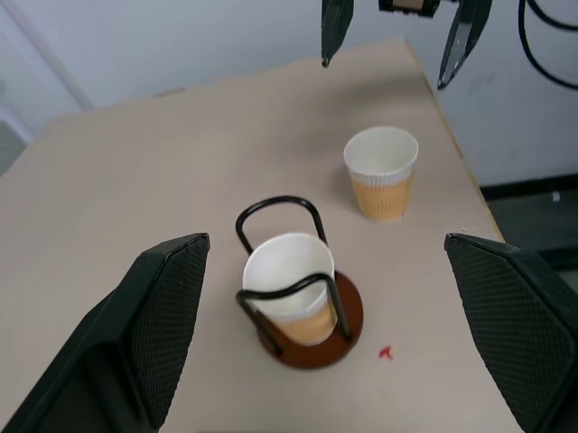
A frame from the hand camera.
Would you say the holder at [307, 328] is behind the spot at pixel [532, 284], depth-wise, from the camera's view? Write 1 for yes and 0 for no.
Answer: 1
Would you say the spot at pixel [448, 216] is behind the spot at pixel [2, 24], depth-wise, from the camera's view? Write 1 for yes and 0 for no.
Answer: 0
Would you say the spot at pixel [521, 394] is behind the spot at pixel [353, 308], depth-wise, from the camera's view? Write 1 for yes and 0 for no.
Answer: 0
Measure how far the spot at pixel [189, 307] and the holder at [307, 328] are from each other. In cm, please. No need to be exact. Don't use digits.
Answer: Twenty-one centimetres.
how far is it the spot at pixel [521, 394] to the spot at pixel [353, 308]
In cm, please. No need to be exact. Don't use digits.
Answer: Twenty-six centimetres.
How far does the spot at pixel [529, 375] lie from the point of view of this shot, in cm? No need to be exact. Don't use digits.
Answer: Seven centimetres.
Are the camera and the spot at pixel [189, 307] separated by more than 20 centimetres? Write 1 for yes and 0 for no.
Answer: 0
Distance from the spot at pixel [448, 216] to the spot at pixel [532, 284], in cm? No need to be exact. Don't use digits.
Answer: Thirty-three centimetres.
